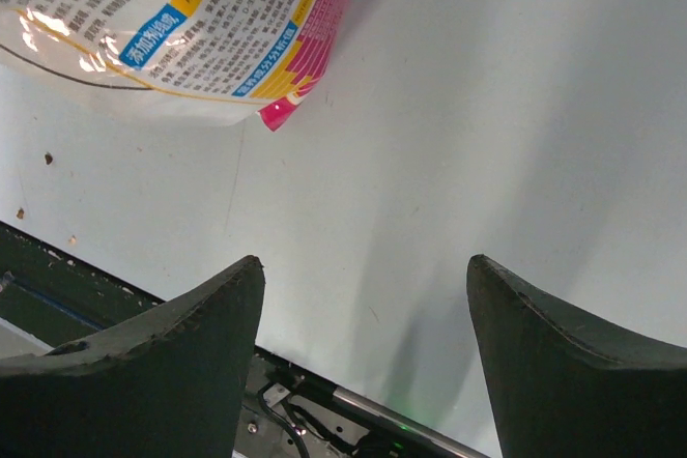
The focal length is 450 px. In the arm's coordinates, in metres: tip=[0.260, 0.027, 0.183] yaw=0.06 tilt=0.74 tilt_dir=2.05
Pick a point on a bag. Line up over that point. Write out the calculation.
Bag: at (170, 38)
Going straight down, the gripper lands at: (454, 182)
Error right in the picture ≈ -0.091 m
Error up in the picture ≈ 0.080 m
Picture right, in the arm's axes = (cos(yaw), sin(yaw)) = (cos(0.06), sin(0.06)) = (0.998, 0.060)
Picture up, in the arm's axes = (-sin(yaw), cos(yaw)) = (-0.060, 0.998)
Move = error right * picture right + error up * picture up = -0.091 * (0.998, 0.060) + 0.080 * (-0.060, 0.998) = (-0.096, 0.074) m
Goal = tip + move = (0.260, 0.027) + (-0.096, 0.074) = (0.164, 0.101) m
Length of the move = sqrt((-0.096)^2 + 0.074^2) = 0.121 m
Lined up before the move (within 0.02 m)? 0.121 >= 0.02, so no
